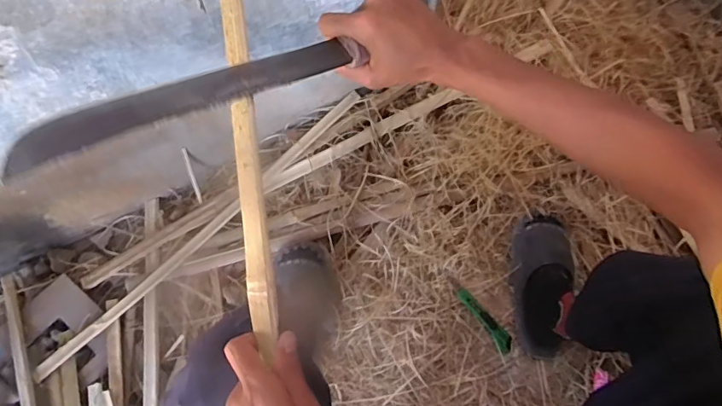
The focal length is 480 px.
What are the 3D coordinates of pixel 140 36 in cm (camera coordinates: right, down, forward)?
(-32.2, -24.3, 70.4)

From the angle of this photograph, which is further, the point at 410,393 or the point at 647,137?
the point at 410,393

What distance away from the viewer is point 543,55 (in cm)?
105.3

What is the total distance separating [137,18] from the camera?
677mm

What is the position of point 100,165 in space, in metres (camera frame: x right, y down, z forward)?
(-0.486, -0.069, 0.899)

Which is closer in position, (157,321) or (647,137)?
(647,137)

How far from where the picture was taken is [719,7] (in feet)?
3.598

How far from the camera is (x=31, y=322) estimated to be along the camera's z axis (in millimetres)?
992

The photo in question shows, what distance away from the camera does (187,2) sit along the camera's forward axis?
691 millimetres

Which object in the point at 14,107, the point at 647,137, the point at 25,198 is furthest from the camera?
the point at 25,198

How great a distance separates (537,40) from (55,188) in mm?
1012

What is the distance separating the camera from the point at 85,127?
0.349 metres

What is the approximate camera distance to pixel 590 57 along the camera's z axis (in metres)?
1.086

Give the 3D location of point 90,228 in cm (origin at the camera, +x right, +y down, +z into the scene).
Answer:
(-59.3, 5.5, 105.9)

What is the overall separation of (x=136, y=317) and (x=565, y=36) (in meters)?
1.105

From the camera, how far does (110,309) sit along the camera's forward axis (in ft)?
3.214

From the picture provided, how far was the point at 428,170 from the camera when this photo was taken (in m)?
1.003

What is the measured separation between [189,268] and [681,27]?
1220 millimetres

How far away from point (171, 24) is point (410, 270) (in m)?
0.612

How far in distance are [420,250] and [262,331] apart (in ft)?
2.012

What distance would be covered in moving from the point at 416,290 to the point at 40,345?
0.771m

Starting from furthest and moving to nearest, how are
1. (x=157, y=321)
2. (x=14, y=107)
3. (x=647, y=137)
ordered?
(x=157, y=321)
(x=14, y=107)
(x=647, y=137)

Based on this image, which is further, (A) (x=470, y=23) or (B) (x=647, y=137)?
(A) (x=470, y=23)
